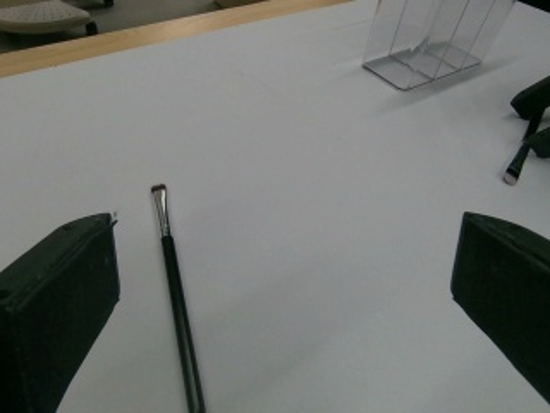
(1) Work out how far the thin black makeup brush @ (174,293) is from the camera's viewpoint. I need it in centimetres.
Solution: about 19.7 centimetres
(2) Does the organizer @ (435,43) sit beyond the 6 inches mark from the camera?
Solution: yes
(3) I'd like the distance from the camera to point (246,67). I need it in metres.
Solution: about 0.369 metres
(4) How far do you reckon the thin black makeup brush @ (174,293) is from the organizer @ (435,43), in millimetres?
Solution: about 305 millimetres
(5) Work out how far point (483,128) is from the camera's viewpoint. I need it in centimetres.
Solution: about 33.1 centimetres
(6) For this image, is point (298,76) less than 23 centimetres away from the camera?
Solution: no
